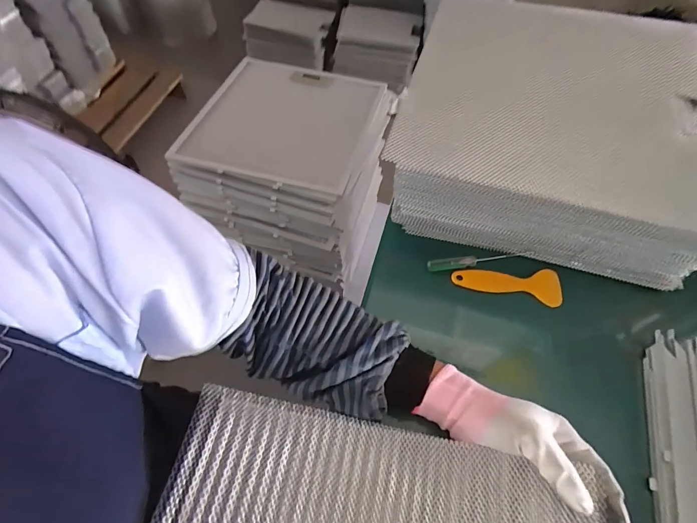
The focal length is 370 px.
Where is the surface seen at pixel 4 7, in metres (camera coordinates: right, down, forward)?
(-1.026, -0.758, 1.115)

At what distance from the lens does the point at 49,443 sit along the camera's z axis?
0.675 ft

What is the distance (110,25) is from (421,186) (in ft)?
6.91

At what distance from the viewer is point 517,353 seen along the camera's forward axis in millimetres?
632

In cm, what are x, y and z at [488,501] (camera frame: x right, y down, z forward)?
(11.2, 19.2, 29.9)

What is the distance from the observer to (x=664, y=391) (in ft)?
1.21

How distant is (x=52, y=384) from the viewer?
0.21 meters

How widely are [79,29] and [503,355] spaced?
72.53 inches

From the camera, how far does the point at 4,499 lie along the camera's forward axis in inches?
7.00

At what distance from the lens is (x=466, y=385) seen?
13.05 inches

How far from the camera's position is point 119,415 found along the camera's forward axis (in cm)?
26.4

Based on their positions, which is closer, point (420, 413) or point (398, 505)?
point (398, 505)

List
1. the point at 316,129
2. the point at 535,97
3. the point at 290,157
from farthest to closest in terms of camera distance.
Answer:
the point at 290,157, the point at 316,129, the point at 535,97

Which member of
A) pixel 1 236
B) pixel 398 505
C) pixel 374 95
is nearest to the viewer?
pixel 1 236

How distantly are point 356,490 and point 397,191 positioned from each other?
296 mm

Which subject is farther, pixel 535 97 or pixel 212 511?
pixel 535 97

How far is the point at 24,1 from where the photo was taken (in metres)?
1.25

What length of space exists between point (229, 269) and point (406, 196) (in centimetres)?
22.1

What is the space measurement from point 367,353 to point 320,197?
355 millimetres

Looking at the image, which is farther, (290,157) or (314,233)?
(290,157)

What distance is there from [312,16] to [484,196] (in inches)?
61.52

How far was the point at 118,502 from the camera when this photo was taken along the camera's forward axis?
0.25 metres

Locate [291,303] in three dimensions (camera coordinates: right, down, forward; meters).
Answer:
(-0.054, 0.040, 0.356)
